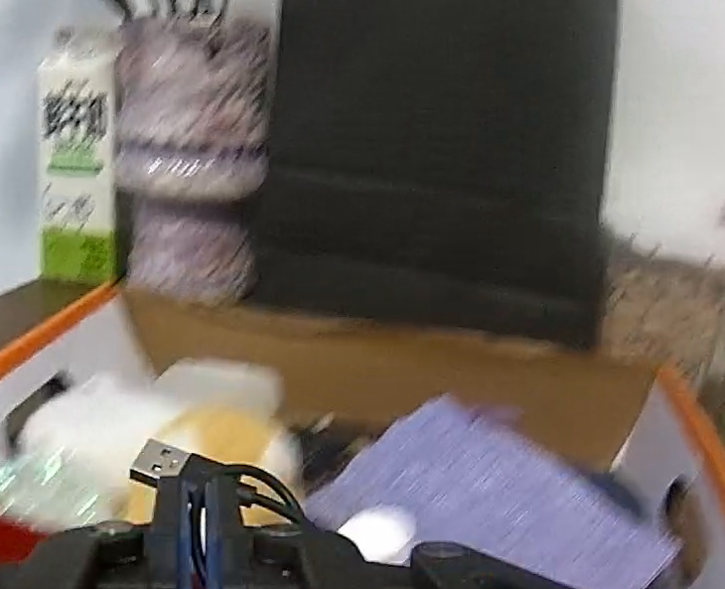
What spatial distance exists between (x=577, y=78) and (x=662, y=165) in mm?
162

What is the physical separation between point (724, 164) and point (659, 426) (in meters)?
0.32

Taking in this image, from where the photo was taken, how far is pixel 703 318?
0.51 metres

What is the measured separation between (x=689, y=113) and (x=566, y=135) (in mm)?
169

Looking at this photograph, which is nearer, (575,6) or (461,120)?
(575,6)

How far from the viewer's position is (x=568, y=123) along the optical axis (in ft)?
1.62

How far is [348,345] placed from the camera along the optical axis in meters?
0.42

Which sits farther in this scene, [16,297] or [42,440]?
[16,297]

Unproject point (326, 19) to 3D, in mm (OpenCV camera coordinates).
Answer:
(-20, -204, 524)

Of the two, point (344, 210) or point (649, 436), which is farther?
point (344, 210)

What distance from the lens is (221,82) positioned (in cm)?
55.4

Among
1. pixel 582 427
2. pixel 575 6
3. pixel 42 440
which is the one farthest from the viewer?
pixel 575 6

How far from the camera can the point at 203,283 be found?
2.008ft

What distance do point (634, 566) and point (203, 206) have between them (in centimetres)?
44.1

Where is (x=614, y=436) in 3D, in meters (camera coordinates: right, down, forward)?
(0.152, 0.081, 0.415)

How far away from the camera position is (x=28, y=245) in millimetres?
775

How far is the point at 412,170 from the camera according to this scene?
0.54 m

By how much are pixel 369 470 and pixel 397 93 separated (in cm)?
29.9

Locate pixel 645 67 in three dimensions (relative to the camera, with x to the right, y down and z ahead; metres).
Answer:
(0.248, -0.190, 0.578)

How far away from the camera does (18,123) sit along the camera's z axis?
73.6cm

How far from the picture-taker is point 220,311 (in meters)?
0.42

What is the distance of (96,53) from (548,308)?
43.6 cm

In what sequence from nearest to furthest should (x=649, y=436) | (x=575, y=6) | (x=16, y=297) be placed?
(x=649, y=436) → (x=575, y=6) → (x=16, y=297)
